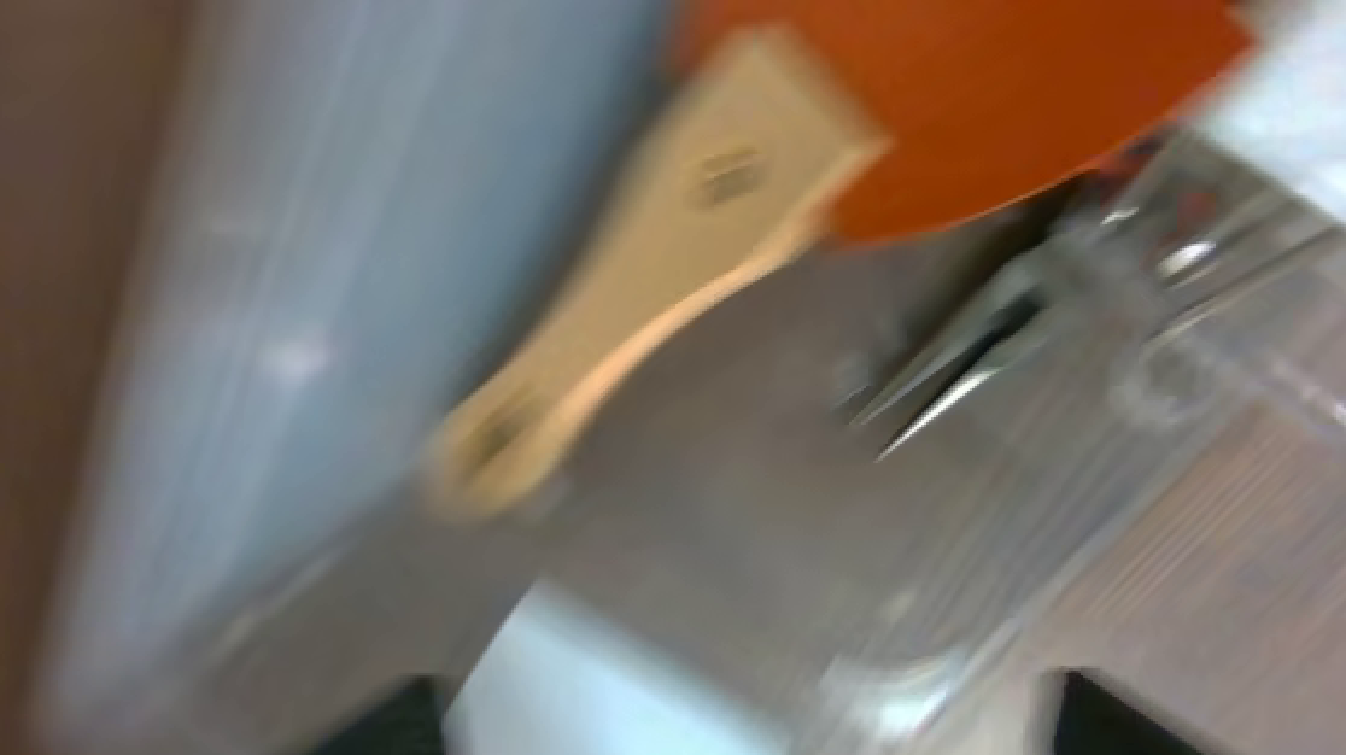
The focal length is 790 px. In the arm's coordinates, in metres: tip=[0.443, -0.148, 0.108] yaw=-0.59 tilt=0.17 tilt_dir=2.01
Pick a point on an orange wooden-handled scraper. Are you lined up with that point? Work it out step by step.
Orange wooden-handled scraper: at (874, 116)
Spot straight below the gripper: (816, 413)
Gap right in the image ≈ 0.010 m
Gap up in the image ≈ 0.069 m
Image right, in the arm's axes = (cos(yaw), sin(yaw)) = (cos(-0.59), sin(-0.59)) = (0.831, -0.556)
Image up, in the arm's axes = (-sin(yaw), cos(yaw)) = (0.556, 0.831)
Move = gap right × image right + gap up × image up = 0.010 × (0.831, -0.556) + 0.069 × (0.556, 0.831) = (0.047, 0.052) m
Goal = tip + move = (0.443, -0.148) + (0.047, 0.052) = (0.490, -0.096) m
Distance to move = √(0.047² + 0.052²) = 0.070 m
Lined up (within 0.02 m)? 0.070 ≥ 0.02, so no
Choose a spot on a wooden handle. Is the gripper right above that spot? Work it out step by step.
Wooden handle: at (761, 145)
Spot straight below the gripper: (816, 413)
Gap right in the image ≈ -0.011 m
Gap up in the image ≈ 0.063 m
Image right, in the arm's axes = (cos(yaw), sin(yaw)) = (cos(-0.59), sin(-0.59)) = (0.831, -0.556)
Image up, in the arm's axes = (-sin(yaw), cos(yaw)) = (0.556, 0.831)
Move = gap right × image right + gap up × image up = -0.011 × (0.831, -0.556) + 0.063 × (0.556, 0.831) = (0.026, 0.058) m
Goal = tip + move = (0.443, -0.148) + (0.026, 0.058) = (0.469, -0.090) m
Distance to move = √(0.026² + 0.058²) = 0.064 m
Lined up (within 0.02 m)? 0.064 ≥ 0.02, so no
